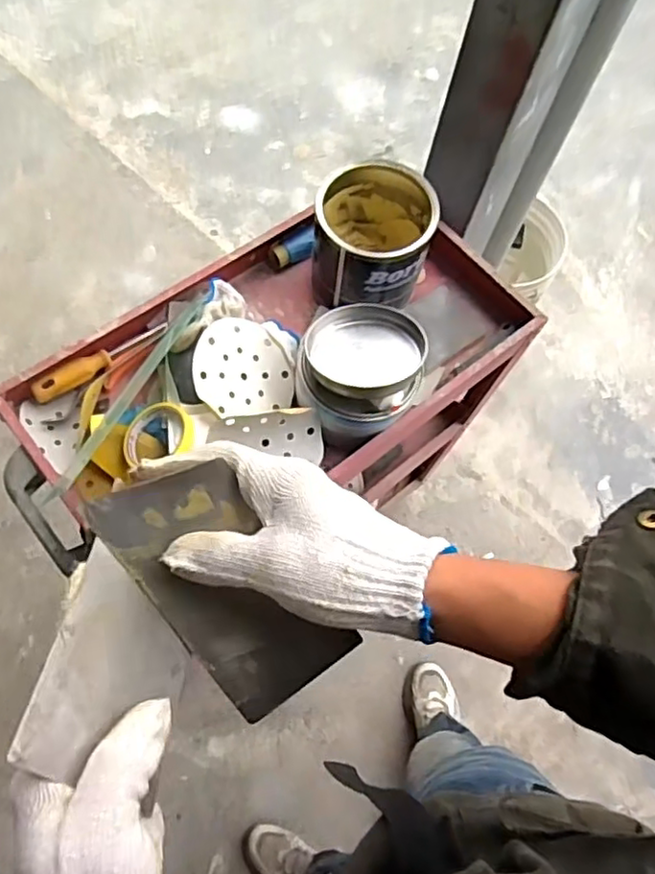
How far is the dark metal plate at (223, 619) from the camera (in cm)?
33.4
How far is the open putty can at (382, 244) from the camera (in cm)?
87.7
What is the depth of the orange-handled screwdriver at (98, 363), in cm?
84.6
